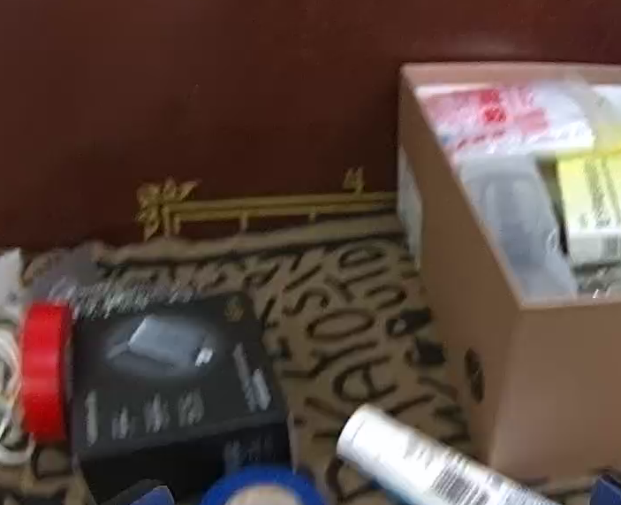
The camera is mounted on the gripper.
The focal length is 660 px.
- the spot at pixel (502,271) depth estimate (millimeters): 247
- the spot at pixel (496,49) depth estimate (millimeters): 450
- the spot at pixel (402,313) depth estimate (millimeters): 406
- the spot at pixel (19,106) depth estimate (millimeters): 451
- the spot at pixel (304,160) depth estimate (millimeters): 490
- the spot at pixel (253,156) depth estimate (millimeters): 486
